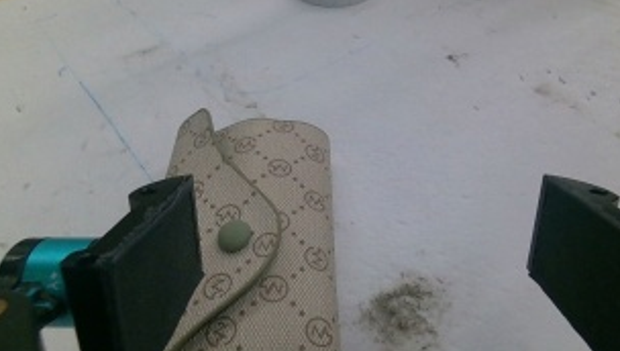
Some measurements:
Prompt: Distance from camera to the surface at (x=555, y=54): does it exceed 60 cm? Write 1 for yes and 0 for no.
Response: 0

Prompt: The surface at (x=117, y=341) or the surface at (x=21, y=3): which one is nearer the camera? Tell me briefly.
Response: Should be the surface at (x=117, y=341).

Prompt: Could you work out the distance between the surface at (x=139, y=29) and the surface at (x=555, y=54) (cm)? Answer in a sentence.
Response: I get 24.8 cm.

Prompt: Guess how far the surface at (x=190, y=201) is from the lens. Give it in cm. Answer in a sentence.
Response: The camera is 9.5 cm from the surface at (x=190, y=201).

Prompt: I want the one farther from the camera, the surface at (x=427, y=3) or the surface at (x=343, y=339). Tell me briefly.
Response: Farther: the surface at (x=427, y=3)

